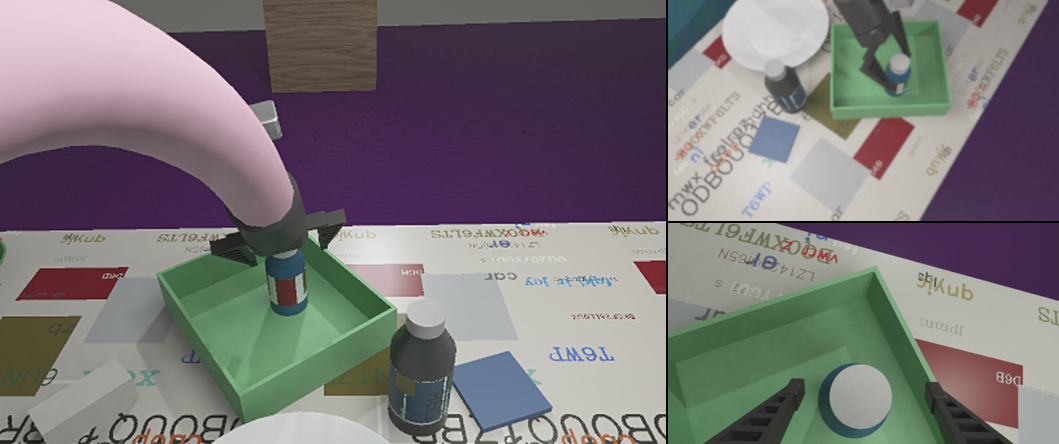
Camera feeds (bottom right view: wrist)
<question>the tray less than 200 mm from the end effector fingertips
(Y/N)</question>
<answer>Y</answer>
